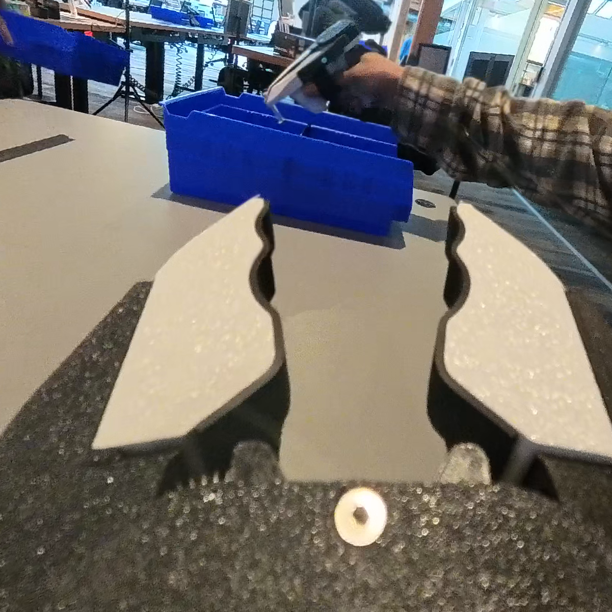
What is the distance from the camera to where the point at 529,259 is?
0.093m

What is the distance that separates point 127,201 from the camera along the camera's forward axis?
45.8 cm

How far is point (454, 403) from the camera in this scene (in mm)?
72

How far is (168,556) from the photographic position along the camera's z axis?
0.054 m

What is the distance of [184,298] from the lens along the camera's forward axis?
92 millimetres

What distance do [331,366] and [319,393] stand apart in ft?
0.086

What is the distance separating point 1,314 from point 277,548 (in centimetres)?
30.4

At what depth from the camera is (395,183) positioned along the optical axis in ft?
1.456

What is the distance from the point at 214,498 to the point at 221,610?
1.1 cm

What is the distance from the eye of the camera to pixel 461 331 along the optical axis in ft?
0.257

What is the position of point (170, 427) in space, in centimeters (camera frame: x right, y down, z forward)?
(-1.9, 1.7, 7.0)

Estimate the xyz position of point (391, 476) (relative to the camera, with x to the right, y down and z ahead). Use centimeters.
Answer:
(4.8, 8.8, 23.4)

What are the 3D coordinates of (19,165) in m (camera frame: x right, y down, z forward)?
(-0.312, -0.161, 0.486)

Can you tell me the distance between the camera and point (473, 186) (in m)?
3.633

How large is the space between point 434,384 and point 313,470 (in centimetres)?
17.2

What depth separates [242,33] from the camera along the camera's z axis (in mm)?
3469
